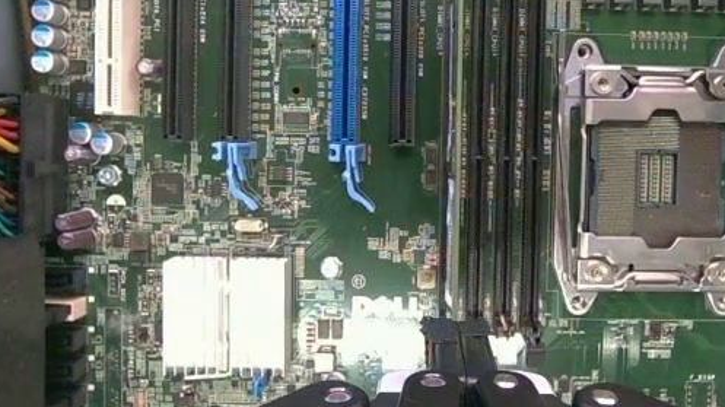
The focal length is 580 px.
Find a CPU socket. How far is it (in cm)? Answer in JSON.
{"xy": [660, 203], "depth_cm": 21.6}
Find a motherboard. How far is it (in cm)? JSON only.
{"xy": [537, 67], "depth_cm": 21.5}
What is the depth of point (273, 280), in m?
0.208
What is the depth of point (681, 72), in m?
0.214
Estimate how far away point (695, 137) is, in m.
0.215
